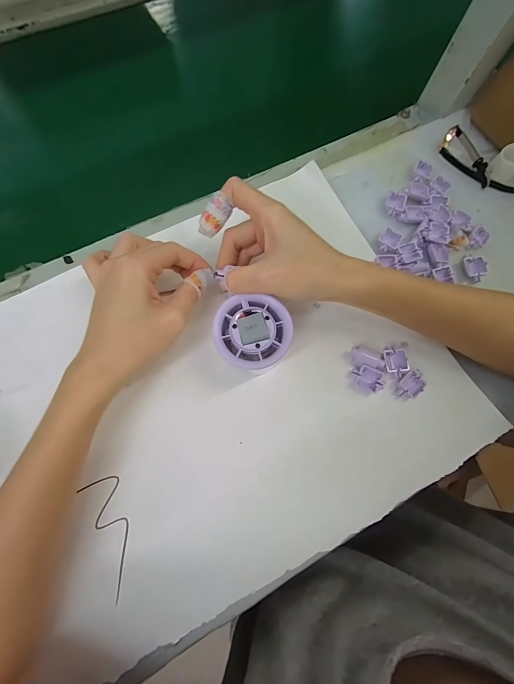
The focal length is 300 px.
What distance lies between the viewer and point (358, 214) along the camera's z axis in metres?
0.31

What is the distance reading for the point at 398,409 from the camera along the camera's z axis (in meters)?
0.26

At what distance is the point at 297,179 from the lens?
1.033 feet

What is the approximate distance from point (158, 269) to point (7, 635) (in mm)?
236

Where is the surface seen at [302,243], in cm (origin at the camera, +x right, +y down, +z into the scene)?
(3.2, -6.9, 21.2)

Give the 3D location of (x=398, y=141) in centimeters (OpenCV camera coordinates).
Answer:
(16.2, -22.9, 34.6)

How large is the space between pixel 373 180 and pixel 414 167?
0.149 ft

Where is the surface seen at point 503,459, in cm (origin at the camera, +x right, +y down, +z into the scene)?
(55.9, 26.8, 69.0)

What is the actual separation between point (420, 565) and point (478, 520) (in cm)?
6.7

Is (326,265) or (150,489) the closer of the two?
(326,265)

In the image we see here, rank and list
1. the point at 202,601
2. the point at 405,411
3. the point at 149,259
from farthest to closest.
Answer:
the point at 405,411, the point at 202,601, the point at 149,259

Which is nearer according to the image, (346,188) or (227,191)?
(227,191)

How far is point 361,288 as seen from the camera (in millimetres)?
219

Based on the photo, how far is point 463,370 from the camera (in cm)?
27.2

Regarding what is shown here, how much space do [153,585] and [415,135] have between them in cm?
50.4

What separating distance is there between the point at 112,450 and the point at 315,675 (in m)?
0.20

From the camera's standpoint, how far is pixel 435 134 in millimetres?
338

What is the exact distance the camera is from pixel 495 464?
70.6 centimetres

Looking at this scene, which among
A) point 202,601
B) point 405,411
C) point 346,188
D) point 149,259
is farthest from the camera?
point 346,188

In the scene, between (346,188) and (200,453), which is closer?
(200,453)

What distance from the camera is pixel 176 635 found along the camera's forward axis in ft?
0.71

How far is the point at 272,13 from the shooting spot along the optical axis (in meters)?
0.50

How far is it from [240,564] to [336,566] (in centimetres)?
8.3
